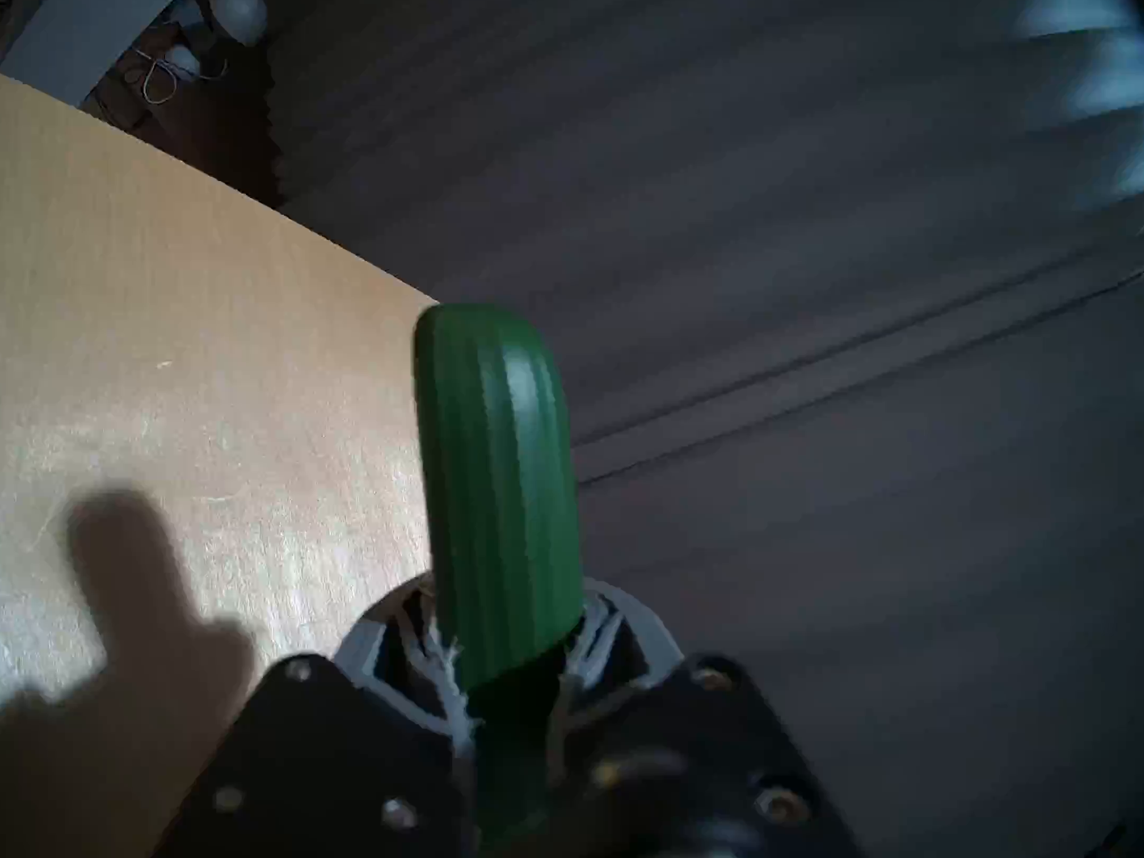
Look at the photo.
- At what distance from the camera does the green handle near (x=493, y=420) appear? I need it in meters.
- Approximately 0.090 m.
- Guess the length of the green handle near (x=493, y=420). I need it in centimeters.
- Estimated 6.7 cm.
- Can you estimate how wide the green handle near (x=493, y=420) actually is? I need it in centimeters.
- About 2.8 cm across.
